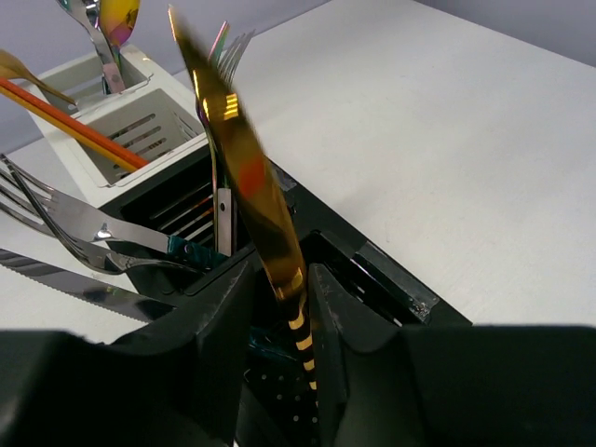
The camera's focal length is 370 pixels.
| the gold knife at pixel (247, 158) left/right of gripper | left |
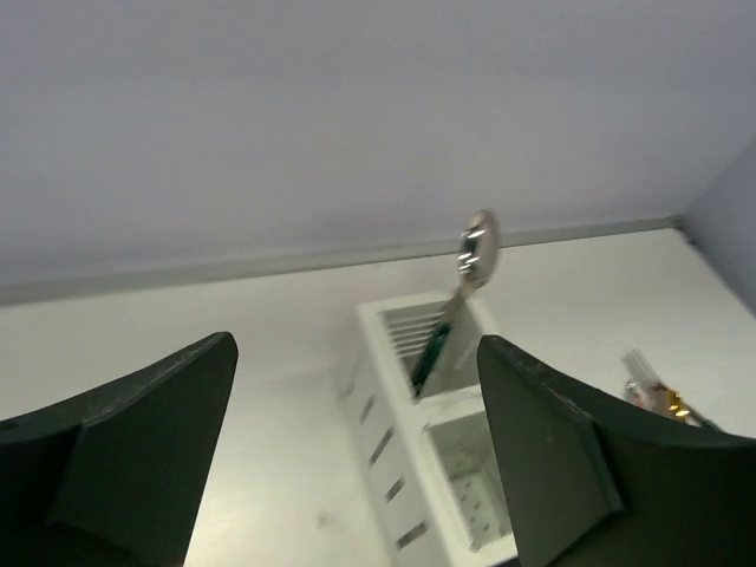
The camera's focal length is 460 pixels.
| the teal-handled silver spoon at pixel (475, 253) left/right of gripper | right |
